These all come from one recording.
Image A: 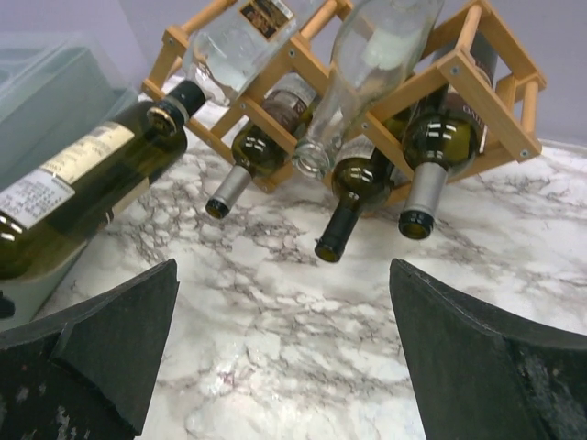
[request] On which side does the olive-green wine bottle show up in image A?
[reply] left
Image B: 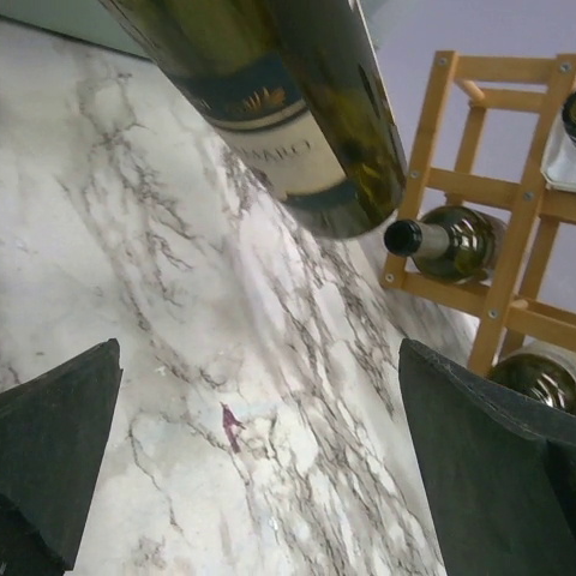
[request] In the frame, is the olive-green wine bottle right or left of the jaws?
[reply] right
